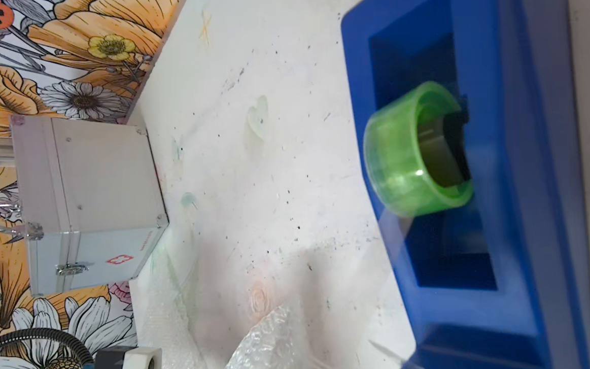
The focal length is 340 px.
Operator: I want the depth gap: how far behind pixel (x=417, y=246) is pixel (x=327, y=303)? A rough figure will do. Reply in plain English.
Robot: Pixel (x=327, y=303) sits 121mm further back.
Operator: Looking at this photo, what's the depth of pixel (x=539, y=317)? A rough figure will do. Reply in plain English.
Robot: Maybe 101mm.
Operator: Verify: pixel (x=298, y=196) has smaller depth from the camera than pixel (x=19, y=2). Return a boolean.
Robot: true
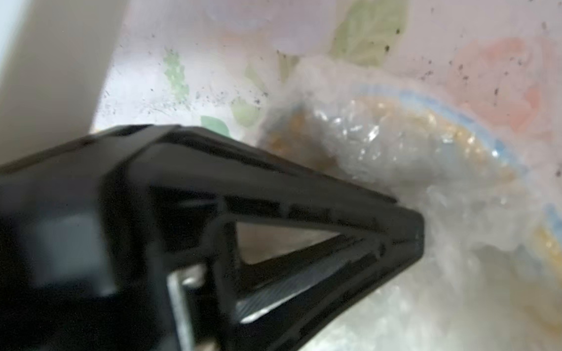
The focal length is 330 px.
Operator: Looking at this photo, what's the depth of pixel (x=329, y=293)? A rough figure will do. Reply in plain English.
Robot: Maybe 98mm.
Operator: Verify: pixel (x=260, y=70) has smaller depth from the camera than pixel (x=46, y=25). Return a boolean.
Robot: false
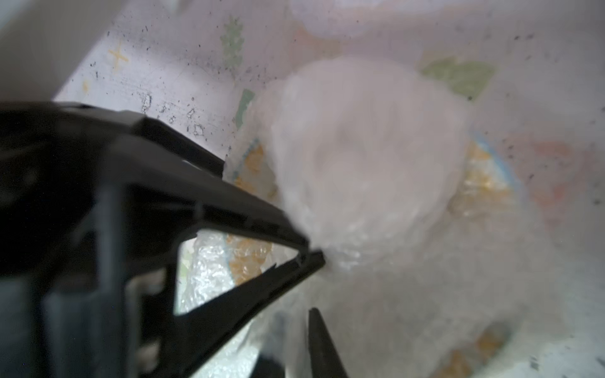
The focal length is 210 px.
Operator: Looking at this photo, what's the depth of pixel (x=456, y=65)? A rough figure will do. Reply in plain English.
Robot: Maybe 113mm.
Operator: Verify: pixel (x=209, y=351) has smaller depth from the camera than pixel (x=355, y=30). Return a boolean.
Robot: true
